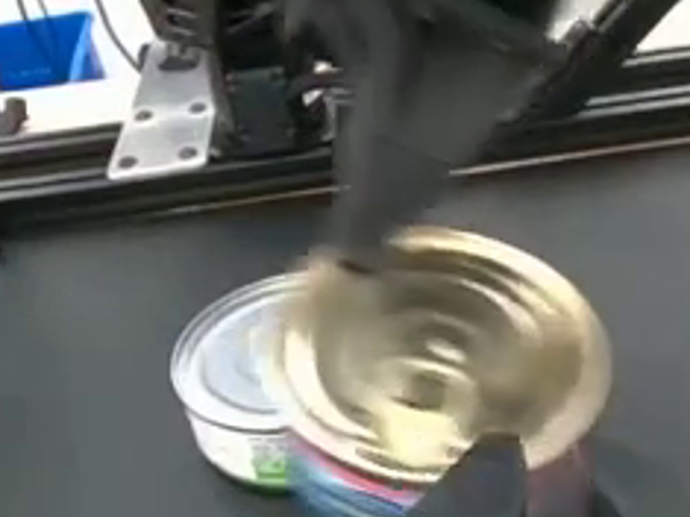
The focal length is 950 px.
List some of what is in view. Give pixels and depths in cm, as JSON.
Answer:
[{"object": "gold-lid tin", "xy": [450, 362], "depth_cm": 26.0}]

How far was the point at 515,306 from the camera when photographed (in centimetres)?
26.1

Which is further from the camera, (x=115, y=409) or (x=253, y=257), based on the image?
(x=253, y=257)

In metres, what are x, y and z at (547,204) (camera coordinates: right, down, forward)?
(0.098, -0.026, 0.452)

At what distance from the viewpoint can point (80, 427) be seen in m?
0.37

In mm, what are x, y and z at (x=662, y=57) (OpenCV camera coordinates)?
(178, -112, 523)

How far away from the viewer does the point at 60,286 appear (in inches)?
18.00

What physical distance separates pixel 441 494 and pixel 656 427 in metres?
0.26

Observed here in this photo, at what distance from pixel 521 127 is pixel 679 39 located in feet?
0.43

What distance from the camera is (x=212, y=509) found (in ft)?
1.07

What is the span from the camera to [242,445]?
316 millimetres

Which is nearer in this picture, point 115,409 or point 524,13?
point 524,13

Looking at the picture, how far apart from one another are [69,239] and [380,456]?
0.961 ft

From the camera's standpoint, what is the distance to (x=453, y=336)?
263 millimetres

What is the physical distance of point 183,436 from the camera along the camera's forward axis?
1.177 ft

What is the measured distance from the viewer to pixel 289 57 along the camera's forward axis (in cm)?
46.8

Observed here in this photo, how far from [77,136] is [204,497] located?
0.898 feet

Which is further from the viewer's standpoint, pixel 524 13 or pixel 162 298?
pixel 162 298
